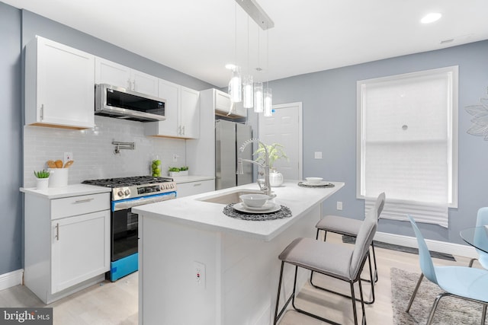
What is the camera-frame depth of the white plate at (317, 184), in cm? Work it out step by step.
Edge pixels: (301, 183), (331, 183)
True span parallel to the image plane ~ 31.9 cm
Span in pixels = 331 - 301 = 30 px
Focal length ~ 240 px
Depth = focal length * true span / span in pixels = 240 * 31.9 / 30 = 255.2 cm
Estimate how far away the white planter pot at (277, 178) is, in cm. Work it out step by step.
Edge pixels: (275, 170), (275, 187)
True span parallel to the image plane ~ 17.6 cm
Span in pixels = 187 - 170 = 17 px
Depth = focal length * true span / span in pixels = 240 * 17.6 / 17 = 248.5 cm
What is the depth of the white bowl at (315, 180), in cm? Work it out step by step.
Edge pixels: (305, 180), (323, 180)
True span parallel to the image plane ~ 19.0 cm
Span in pixels = 323 - 305 = 18 px
Depth = focal length * true span / span in pixels = 240 * 19.0 / 18 = 253.3 cm
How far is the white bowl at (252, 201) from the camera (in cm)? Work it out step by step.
Edge pixels: (239, 198), (269, 198)
True span parallel to the image plane ~ 16.5 cm
Span in pixels = 269 - 239 = 30 px
Depth = focal length * true span / span in pixels = 240 * 16.5 / 30 = 132.0 cm
